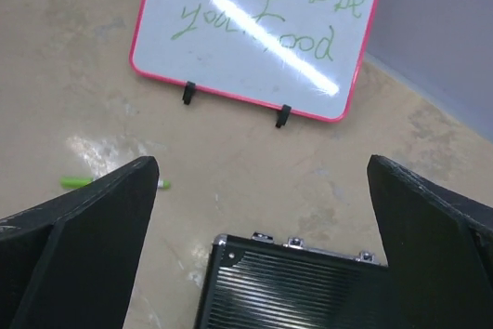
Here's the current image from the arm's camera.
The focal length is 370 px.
The fingertips would draw level with the marker after a forward move of 166 mm.
Measured sideways from the fingers, the position of the marker is 261 mm to the left.
